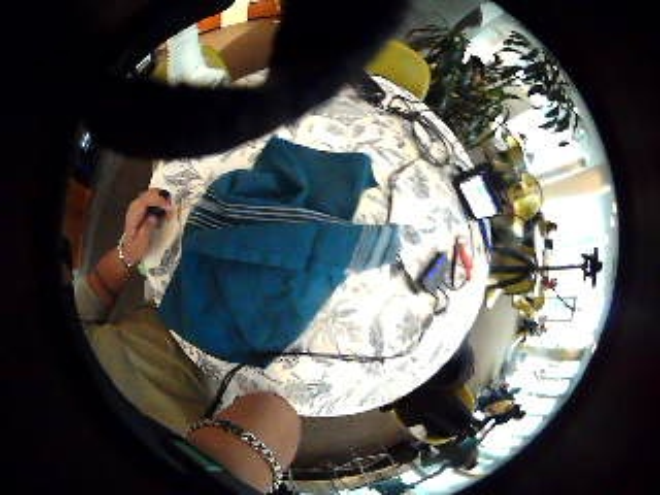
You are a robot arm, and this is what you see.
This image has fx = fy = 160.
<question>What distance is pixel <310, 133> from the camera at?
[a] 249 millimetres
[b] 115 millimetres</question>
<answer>[a] 249 millimetres</answer>
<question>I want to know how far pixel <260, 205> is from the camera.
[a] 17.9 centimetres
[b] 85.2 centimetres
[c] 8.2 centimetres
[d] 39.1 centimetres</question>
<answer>[a] 17.9 centimetres</answer>
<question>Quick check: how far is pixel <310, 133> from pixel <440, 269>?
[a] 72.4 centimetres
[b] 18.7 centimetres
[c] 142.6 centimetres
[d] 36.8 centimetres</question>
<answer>[d] 36.8 centimetres</answer>
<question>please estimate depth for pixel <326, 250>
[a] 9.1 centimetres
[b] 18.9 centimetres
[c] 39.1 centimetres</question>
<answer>[b] 18.9 centimetres</answer>
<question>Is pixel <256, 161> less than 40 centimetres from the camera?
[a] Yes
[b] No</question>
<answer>[a] Yes</answer>
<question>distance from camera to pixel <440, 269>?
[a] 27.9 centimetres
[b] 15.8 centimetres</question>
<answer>[a] 27.9 centimetres</answer>
